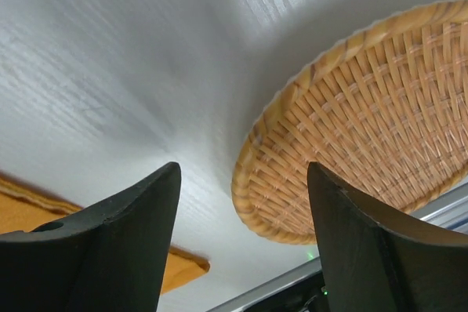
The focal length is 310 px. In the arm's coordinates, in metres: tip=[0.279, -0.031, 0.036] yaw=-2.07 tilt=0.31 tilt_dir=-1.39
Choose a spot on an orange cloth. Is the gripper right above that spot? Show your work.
Orange cloth: at (27, 209)
Where the gripper would land: (243, 168)
Error right in the image ≈ -0.108 m
Error up in the image ≈ -0.021 m
Image right, in the arm's axes = (cos(yaw), sin(yaw)) = (cos(-2.07), sin(-2.07)) = (-0.479, -0.878)
Image up, in the arm's axes = (-sin(yaw), cos(yaw)) = (0.878, -0.479)
Move = error right × image right + error up × image up = -0.108 × (-0.479, -0.878) + (-0.021) × (0.878, -0.479) = (0.033, 0.105) m
Goal = tip + move = (0.279, -0.031) + (0.033, 0.105) = (0.312, 0.074) m
Distance to move = √(0.033² + 0.105²) = 0.110 m
Lined up (within 0.02 m)? 0.110 ≥ 0.02, so no
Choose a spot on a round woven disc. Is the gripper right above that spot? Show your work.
Round woven disc: at (396, 108)
Where the gripper would land: (243, 168)
Error right in the image ≈ 0.089 m
Error up in the image ≈ 0.013 m
Image right, in the arm's axes = (cos(yaw), sin(yaw)) = (cos(-2.07), sin(-2.07)) = (-0.479, -0.878)
Image up, in the arm's axes = (-sin(yaw), cos(yaw)) = (0.878, -0.479)
Move = error right × image right + error up × image up = 0.089 × (-0.479, -0.878) + 0.013 × (0.878, -0.479) = (-0.031, -0.084) m
Goal = tip + move = (0.279, -0.031) + (-0.031, -0.084) = (0.248, -0.115) m
Distance to move = √((-0.031)² + (-0.084)²) = 0.090 m
Lined up (within 0.02 m)? 0.090 ≥ 0.02, so no
